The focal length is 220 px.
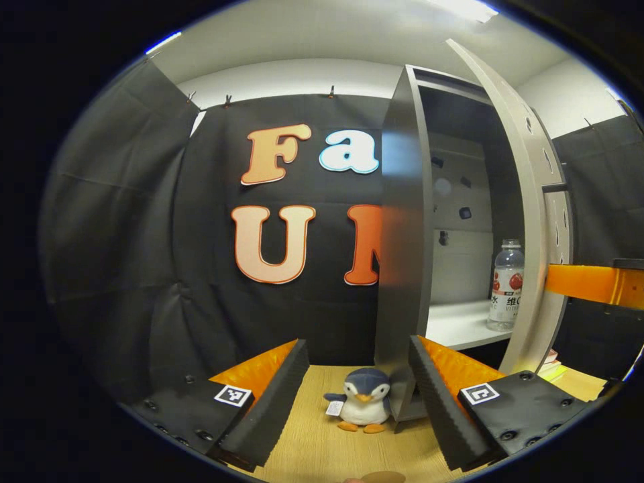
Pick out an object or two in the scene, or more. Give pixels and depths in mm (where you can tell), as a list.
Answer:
- clear bottle [506, 286]
- small plush penguin [361, 406]
- grey cabinet [401, 235]: 403 mm
- table [316, 436]
- round brown coaster [384, 477]

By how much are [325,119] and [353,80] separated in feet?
1.367

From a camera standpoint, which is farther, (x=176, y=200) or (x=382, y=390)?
(x=176, y=200)

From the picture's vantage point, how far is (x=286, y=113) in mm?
802

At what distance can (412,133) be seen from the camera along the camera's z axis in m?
0.315

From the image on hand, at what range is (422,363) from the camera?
0.096 metres

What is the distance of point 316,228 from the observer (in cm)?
70.3

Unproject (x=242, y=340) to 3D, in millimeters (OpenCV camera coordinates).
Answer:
(-340, 449, 748)

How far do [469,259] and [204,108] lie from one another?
152.6cm

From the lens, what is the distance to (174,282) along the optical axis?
76.3cm

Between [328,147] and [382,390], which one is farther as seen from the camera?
[328,147]

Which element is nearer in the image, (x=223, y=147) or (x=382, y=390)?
(x=382, y=390)

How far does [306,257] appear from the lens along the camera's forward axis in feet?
2.309

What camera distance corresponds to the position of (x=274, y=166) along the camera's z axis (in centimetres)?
75.5

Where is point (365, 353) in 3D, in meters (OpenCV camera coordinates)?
(0.140, 0.455, 0.659)

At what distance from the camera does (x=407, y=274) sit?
344mm

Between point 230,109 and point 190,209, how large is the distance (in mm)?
620

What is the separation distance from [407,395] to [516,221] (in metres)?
0.563
